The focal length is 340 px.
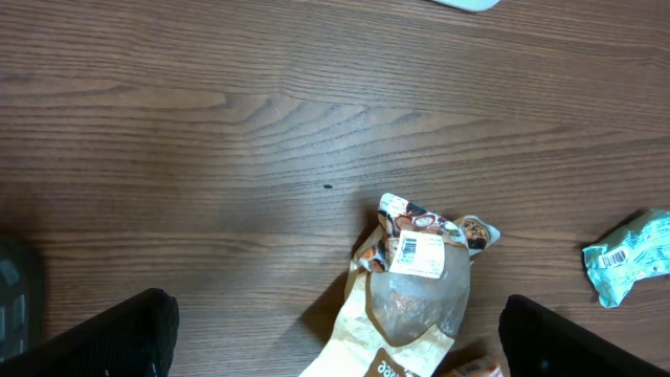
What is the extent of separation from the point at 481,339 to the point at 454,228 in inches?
5.87

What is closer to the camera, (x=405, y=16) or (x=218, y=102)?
(x=218, y=102)

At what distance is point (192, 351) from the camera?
11.89 inches

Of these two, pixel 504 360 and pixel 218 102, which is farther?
pixel 504 360

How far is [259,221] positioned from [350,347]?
5.22 inches

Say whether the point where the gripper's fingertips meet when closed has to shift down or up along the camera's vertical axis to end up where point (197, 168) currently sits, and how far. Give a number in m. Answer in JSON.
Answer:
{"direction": "up", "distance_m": 0.053}

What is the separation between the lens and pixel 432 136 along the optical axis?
344 millimetres

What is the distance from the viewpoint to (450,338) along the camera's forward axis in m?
0.321

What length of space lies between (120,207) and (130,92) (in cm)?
9.6

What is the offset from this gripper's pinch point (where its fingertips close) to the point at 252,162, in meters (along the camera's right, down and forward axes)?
(-0.074, -0.058, 0.210)

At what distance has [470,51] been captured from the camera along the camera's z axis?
349 millimetres

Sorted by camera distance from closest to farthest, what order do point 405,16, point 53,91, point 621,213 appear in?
1. point 53,91
2. point 405,16
3. point 621,213

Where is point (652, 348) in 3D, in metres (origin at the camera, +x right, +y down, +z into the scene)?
(0.401, 0.201, 0.427)

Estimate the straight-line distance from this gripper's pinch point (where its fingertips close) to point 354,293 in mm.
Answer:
212

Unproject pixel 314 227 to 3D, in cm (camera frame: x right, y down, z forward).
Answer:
(-2.1, 3.6, 32.1)

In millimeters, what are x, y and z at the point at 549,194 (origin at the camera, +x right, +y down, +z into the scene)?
(240, 5, 381)

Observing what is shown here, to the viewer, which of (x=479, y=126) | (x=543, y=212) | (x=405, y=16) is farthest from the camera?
(x=543, y=212)

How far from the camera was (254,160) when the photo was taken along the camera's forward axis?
12.03 inches

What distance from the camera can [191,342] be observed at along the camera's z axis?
0.989ft

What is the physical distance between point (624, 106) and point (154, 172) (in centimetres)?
51.6

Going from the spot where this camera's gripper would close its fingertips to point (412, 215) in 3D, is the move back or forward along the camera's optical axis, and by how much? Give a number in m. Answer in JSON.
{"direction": "forward", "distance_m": 0.193}

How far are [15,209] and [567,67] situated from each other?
0.548 m

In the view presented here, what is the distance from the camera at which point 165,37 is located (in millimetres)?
284

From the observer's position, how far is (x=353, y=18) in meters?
0.319

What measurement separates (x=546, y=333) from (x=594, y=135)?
0.415 m

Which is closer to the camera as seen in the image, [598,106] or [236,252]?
[236,252]

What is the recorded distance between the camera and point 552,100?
1.231 feet
